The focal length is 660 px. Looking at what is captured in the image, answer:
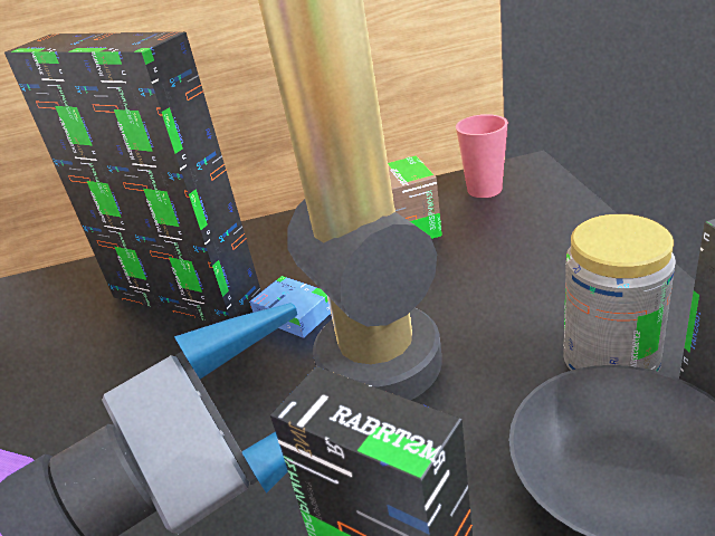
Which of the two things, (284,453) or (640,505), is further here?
(640,505)

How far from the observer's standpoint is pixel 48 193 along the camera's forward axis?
1044 millimetres

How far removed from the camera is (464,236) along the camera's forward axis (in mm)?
812

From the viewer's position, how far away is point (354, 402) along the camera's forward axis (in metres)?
0.350

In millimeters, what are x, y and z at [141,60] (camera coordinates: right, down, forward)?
(-186, -178, 567)

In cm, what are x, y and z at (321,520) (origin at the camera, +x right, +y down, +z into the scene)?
(-2.1, 14.9, 39.0)

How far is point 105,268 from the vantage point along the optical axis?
787 mm

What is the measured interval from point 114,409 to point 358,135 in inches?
10.25

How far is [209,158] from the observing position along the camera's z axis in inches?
25.78

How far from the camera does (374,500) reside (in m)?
0.339

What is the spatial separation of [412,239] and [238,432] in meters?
0.240

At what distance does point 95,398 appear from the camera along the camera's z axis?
0.668 metres

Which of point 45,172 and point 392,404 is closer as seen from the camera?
point 392,404

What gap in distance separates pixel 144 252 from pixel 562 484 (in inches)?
19.18

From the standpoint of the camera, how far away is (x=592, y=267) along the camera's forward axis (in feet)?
1.688

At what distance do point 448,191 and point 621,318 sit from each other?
0.424 m

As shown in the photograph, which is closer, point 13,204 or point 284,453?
point 284,453
